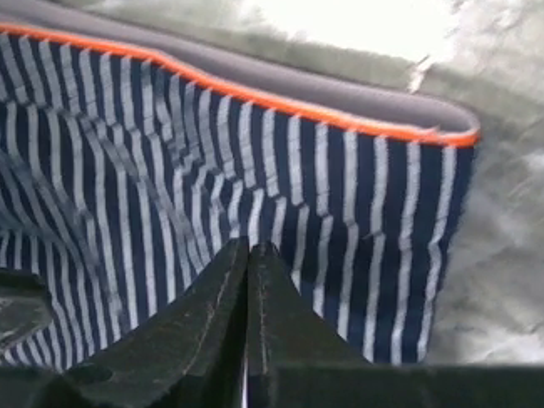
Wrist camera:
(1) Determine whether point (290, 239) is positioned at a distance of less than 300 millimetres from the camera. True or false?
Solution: true
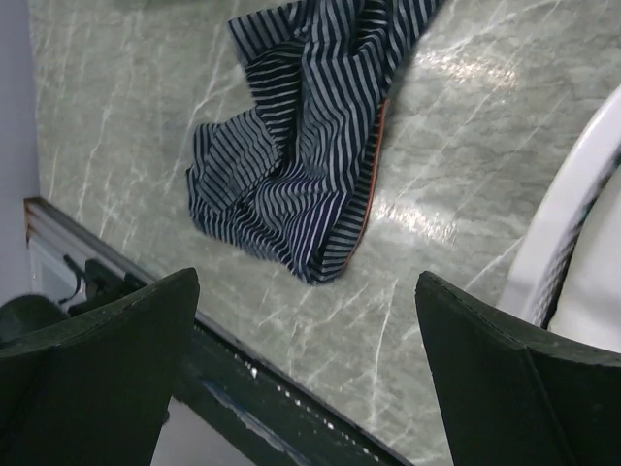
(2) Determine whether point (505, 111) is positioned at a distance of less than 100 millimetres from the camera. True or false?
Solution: false
